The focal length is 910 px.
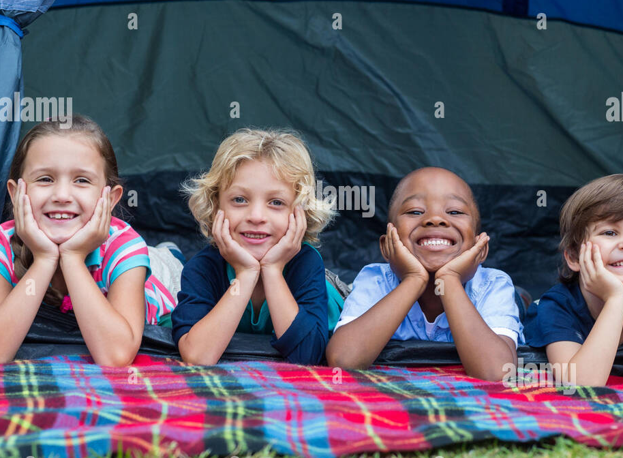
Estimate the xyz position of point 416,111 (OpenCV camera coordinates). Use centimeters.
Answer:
(49, -54, 420)

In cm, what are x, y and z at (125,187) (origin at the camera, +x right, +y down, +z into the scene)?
(-85, -19, 421)

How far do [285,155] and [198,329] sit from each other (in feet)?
1.99

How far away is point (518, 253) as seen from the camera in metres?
4.11

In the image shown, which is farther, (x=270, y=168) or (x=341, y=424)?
(x=270, y=168)

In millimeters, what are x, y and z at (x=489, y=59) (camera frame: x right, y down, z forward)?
(811, -773, 4156)

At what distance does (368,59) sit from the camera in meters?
4.23

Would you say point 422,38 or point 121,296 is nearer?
point 121,296

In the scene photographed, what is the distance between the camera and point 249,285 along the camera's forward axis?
99.0 inches

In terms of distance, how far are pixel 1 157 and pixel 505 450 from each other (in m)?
1.75

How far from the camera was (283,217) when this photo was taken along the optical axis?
265 centimetres

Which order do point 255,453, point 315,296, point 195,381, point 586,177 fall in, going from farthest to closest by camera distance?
point 586,177, point 315,296, point 195,381, point 255,453

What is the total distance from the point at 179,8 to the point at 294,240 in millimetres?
2024

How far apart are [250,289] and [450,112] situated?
6.53ft

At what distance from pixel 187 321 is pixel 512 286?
981 millimetres

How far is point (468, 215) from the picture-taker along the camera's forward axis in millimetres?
2739

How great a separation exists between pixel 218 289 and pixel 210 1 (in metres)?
1.98

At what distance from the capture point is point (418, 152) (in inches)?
165

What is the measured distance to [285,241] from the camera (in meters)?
2.58

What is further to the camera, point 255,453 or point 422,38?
point 422,38

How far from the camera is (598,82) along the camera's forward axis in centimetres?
407

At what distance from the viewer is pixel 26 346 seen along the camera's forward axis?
265cm

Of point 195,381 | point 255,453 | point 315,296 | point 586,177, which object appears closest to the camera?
point 255,453
